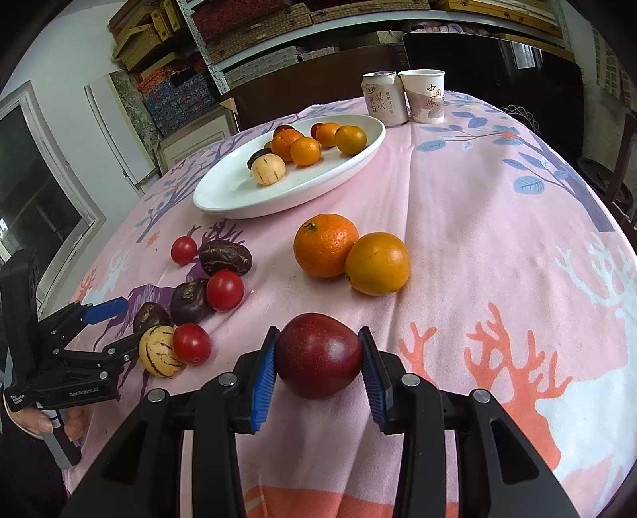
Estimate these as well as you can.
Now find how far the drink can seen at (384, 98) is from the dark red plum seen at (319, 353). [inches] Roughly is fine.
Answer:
Close to 14 in.
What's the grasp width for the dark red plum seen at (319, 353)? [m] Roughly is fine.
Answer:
Best guess: 0.04 m.
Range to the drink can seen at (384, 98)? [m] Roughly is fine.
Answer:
That's 0.29 m.
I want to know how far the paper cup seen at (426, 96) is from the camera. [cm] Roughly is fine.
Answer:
I'd estimate 26 cm.
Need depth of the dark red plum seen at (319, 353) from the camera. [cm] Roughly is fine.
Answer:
Its depth is about 9 cm.
